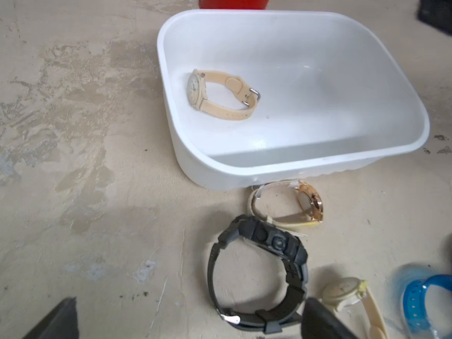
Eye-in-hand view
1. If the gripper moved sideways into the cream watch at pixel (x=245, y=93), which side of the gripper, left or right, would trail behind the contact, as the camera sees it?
Left.
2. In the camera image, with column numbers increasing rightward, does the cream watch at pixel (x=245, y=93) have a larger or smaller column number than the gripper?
Larger.
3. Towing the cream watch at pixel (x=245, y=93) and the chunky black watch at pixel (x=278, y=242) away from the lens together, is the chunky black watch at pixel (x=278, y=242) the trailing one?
Yes.
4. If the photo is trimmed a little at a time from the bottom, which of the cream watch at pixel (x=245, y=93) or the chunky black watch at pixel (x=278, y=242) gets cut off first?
The chunky black watch.
